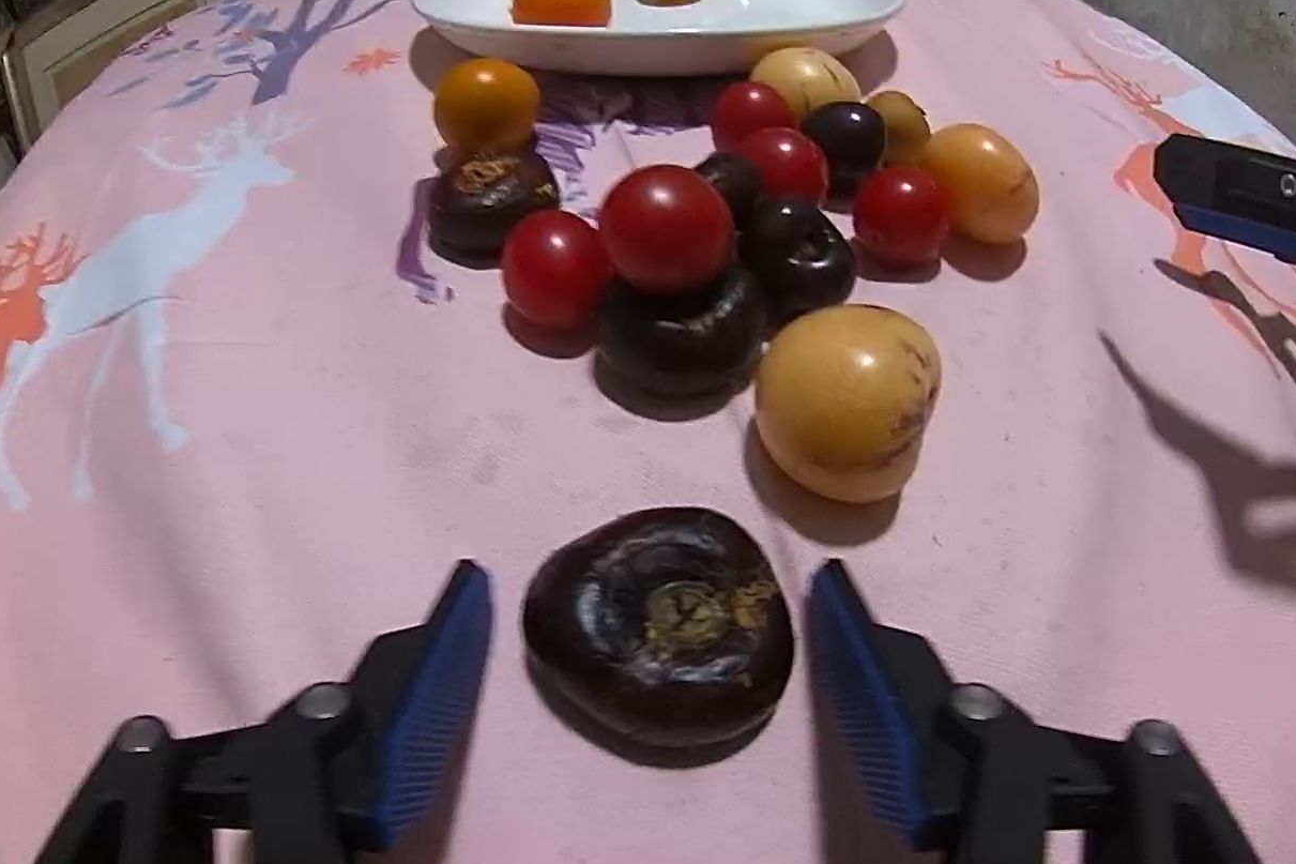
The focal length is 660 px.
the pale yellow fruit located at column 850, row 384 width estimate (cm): 3.4
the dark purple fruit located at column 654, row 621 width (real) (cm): 4.5
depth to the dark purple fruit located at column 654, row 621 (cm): 10.4
